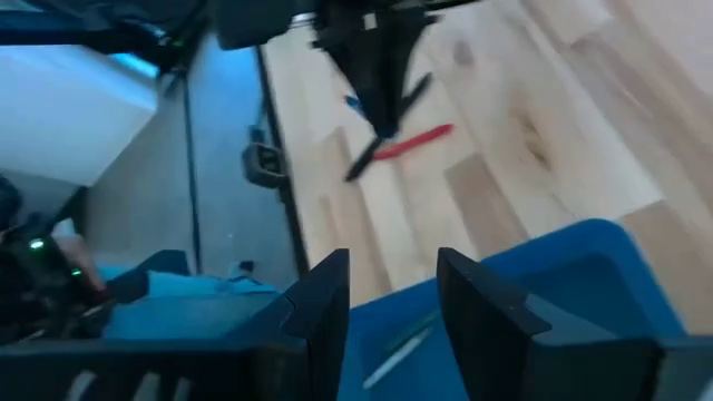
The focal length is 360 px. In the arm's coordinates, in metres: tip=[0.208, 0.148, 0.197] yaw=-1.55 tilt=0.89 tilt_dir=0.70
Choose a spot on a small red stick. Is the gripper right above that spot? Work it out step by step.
Small red stick: at (411, 140)
Going straight down, the gripper lands at: (551, 291)
Offset right in the image ~ -0.106 m
Offset up in the image ~ 0.150 m
Image right, in the arm's axes = (cos(yaw), sin(yaw)) = (cos(-1.55), sin(-1.55)) = (0.021, -1.000)
Image up, in the arm's axes = (-sin(yaw), cos(yaw)) = (1.000, 0.021)
Move = offset right * image right + offset up * image up = -0.106 * (0.021, -1.000) + 0.150 * (1.000, 0.021) = (0.148, 0.109) m
New position = tip + move = (0.208, 0.148) + (0.148, 0.109) = (0.356, 0.257) m
Length of the move = sqrt(0.148**2 + 0.109**2) = 0.184 m
Lined up (within 0.02 m)? 0.184 >= 0.02, so no
